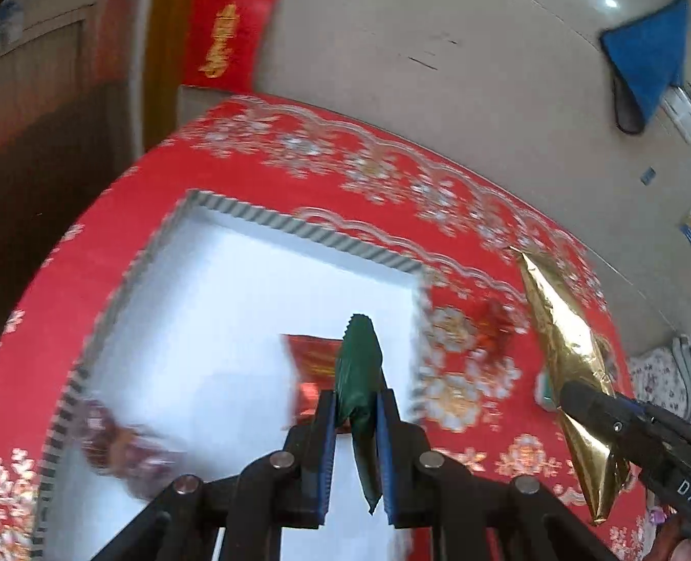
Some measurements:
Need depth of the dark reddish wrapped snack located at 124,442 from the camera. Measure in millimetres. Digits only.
121
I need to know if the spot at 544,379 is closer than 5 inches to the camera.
No.
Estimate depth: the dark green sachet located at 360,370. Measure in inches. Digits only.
4.8
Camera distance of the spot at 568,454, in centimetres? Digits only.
24.5
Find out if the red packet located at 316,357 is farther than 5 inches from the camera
Yes.
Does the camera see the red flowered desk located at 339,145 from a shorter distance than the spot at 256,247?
No.
